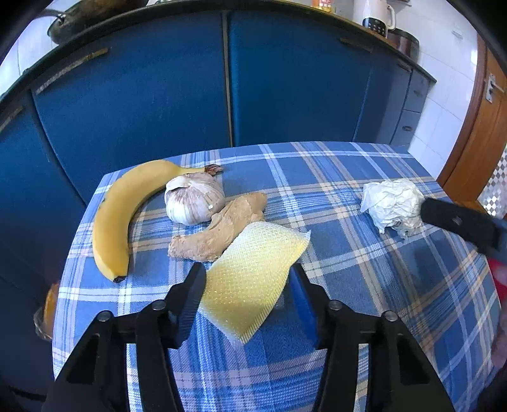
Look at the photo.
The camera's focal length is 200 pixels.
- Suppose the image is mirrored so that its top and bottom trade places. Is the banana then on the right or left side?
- Left.
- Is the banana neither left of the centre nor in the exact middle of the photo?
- No.
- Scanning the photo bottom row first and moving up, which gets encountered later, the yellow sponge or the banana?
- The banana.
